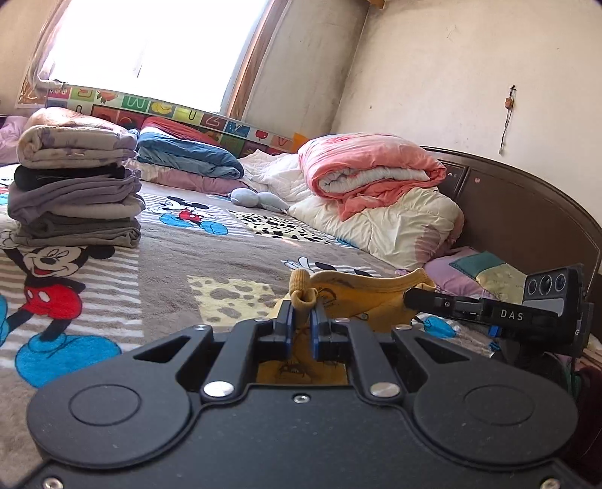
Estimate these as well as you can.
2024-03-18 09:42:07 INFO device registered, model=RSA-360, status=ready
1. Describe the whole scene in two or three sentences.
A black gripper is in the foreground, in front of a bed with a cartoon-patterned cover. Folded and rolled bedding is piled on the bed, near a dark curved headboard. A bright window lets light in at the back, beside plain pale walls.
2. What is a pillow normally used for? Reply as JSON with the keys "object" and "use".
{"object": "pillow", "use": "supporting the head while resting or sleeping"}
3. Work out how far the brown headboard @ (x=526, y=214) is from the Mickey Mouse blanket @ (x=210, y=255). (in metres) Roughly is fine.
1.2 meters
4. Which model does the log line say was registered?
RSA-360
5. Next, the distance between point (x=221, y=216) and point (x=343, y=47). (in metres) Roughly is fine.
1.9 meters
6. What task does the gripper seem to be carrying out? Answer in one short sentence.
It seems to be handling or folding a piece of clothing on a bed.
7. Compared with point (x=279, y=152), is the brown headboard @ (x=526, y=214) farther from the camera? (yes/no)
no
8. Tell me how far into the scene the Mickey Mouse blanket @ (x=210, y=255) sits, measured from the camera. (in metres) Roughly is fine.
0.5 meters
